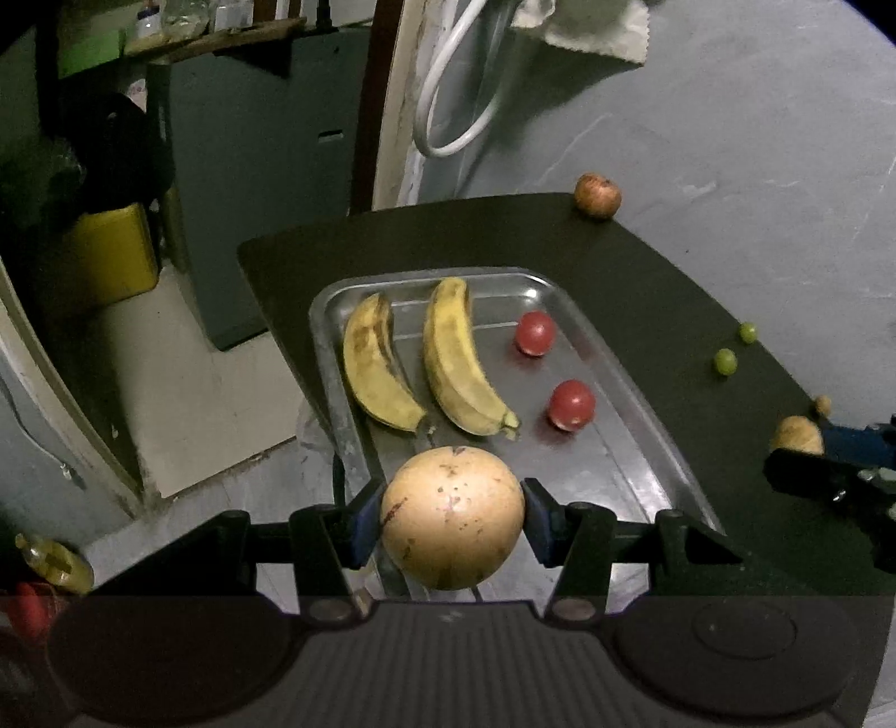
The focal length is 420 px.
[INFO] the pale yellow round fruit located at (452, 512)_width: 46 millimetres
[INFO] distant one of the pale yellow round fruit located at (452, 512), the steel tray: The steel tray
